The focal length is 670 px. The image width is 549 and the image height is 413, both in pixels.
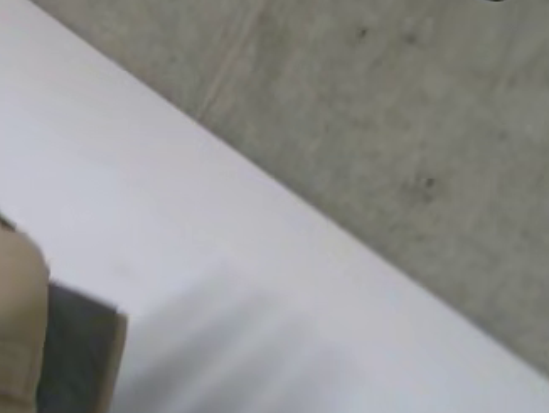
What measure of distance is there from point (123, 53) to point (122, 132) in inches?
5.10

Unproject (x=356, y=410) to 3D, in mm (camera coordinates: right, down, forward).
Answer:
(51, 130, 445)

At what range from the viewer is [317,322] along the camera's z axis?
0.491 metres

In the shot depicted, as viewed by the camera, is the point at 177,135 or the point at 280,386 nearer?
the point at 280,386

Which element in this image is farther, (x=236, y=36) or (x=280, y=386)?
(x=236, y=36)

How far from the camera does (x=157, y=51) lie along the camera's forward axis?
0.633 metres

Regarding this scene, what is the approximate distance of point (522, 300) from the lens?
55.1cm

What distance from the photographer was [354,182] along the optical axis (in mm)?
583

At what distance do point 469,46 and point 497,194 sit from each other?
0.119 meters

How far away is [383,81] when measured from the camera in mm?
556

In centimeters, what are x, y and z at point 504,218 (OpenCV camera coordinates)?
(18.0, 0.8, 54.2)

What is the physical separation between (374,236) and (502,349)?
0.435 ft

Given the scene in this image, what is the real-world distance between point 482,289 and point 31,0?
1.737 feet

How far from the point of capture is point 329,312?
0.503 m

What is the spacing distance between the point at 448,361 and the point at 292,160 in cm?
21.0

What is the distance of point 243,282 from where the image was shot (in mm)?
482

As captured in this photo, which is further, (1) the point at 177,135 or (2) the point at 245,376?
(1) the point at 177,135

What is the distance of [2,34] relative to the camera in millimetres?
599

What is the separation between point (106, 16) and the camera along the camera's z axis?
0.648 m

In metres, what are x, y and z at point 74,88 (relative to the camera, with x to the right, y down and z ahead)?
(-0.180, -0.106, 0.579)

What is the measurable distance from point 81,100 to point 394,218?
0.289 meters
